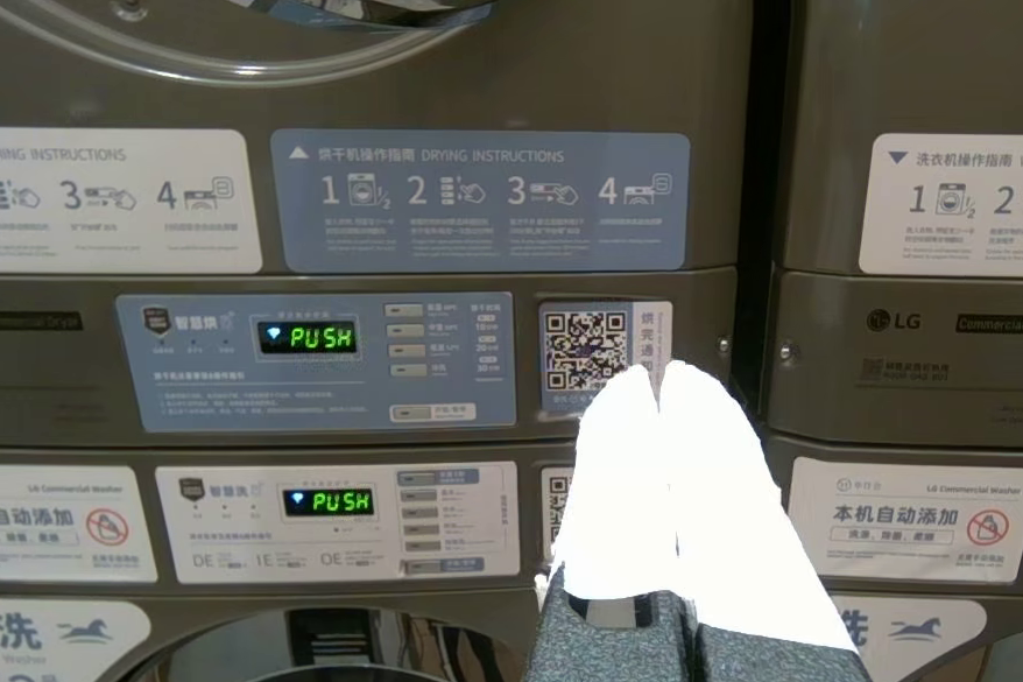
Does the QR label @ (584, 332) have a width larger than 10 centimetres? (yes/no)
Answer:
No.
